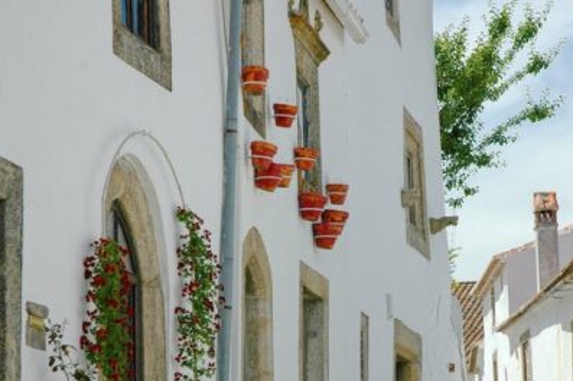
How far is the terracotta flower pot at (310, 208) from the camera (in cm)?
1474.2
